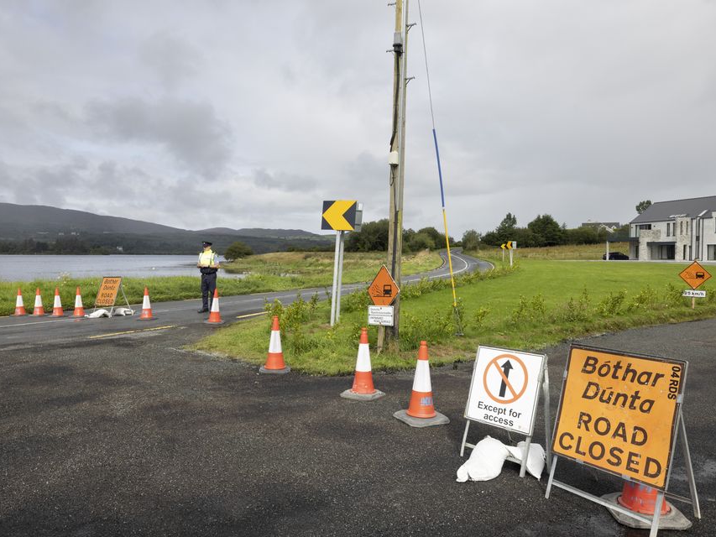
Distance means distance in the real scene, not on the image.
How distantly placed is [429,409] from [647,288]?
49.3ft

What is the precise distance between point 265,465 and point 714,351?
9.78 meters

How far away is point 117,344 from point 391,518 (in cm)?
815

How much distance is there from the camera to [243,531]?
335 centimetres

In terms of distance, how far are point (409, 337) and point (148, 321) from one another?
25.5ft

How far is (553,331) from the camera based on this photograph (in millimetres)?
12110

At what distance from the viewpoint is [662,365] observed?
3.96 meters

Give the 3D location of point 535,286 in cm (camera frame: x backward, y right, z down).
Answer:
(-2445, 853, 87)

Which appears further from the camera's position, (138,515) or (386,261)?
(386,261)

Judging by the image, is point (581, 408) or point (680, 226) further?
point (680, 226)

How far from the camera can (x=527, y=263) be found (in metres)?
46.8

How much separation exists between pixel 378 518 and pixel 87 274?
142 ft

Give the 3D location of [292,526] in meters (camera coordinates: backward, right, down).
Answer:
(-3.43, -0.45, 1.76)

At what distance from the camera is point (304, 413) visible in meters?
5.87

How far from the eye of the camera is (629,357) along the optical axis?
13.5 ft

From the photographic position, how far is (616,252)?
7229cm

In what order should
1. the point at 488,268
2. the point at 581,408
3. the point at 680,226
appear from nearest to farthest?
1. the point at 581,408
2. the point at 488,268
3. the point at 680,226

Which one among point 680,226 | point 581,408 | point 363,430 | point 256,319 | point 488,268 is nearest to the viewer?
point 581,408

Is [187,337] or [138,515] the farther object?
[187,337]

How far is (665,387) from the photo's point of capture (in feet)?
12.8

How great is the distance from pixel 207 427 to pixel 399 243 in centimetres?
472

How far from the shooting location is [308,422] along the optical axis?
5.55 m

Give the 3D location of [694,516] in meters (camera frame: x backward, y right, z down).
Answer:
(-3.76, 2.46, 1.82)
